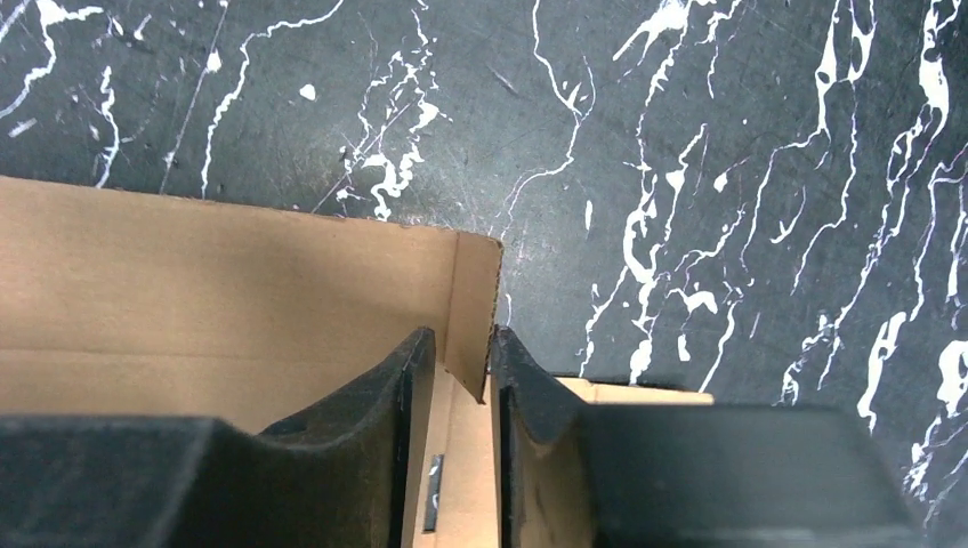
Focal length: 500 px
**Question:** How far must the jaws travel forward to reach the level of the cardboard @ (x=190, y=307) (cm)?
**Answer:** Close to 0.6 cm.

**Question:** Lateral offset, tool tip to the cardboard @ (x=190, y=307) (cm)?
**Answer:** Should be 8.0 cm left.

